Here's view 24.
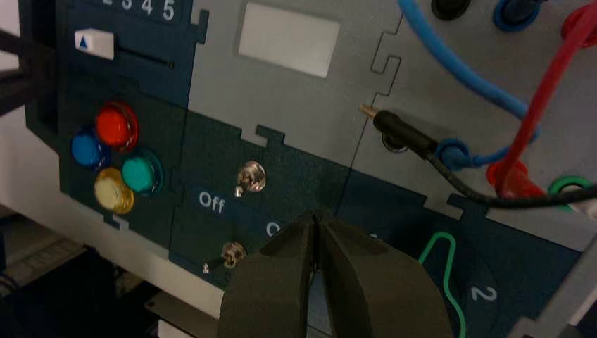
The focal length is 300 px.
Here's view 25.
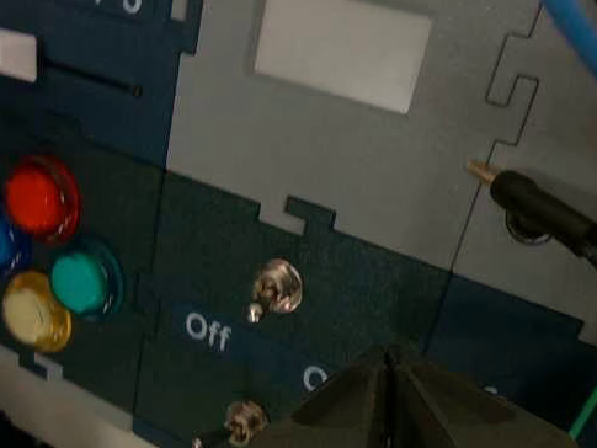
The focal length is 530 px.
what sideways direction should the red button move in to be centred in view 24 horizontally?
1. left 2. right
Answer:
2.
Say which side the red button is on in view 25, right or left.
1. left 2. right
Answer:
1.
